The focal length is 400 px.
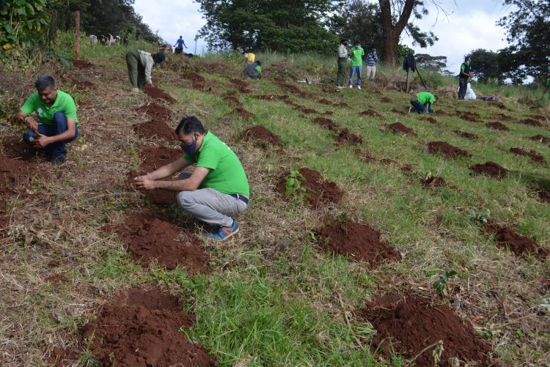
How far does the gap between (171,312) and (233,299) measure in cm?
45

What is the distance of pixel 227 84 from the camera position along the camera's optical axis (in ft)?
37.7

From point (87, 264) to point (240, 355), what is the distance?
4.72 feet

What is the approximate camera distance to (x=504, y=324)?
296cm

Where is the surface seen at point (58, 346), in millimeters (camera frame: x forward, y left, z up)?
(2328, 1250, -939)

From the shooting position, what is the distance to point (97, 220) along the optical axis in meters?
3.59

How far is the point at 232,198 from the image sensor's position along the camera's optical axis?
3.65 m

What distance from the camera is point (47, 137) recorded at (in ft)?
13.6

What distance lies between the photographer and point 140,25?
42.9m

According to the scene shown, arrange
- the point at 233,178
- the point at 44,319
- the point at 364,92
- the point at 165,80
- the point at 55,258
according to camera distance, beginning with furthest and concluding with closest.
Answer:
the point at 364,92, the point at 165,80, the point at 233,178, the point at 55,258, the point at 44,319

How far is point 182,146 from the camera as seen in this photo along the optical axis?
355cm

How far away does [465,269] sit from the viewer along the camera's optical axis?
138 inches

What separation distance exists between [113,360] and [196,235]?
5.05 feet

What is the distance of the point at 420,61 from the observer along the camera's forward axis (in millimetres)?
22234

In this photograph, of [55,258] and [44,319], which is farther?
[55,258]

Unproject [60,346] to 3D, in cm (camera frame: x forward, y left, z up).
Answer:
(233, 124, -94)

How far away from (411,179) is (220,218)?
307 centimetres

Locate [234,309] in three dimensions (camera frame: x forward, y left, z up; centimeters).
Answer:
(269, 27, -84)

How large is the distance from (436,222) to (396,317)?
6.18 feet

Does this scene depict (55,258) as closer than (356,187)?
Yes

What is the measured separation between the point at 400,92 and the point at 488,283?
42.2 feet

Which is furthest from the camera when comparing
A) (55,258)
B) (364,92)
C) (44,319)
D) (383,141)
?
(364,92)
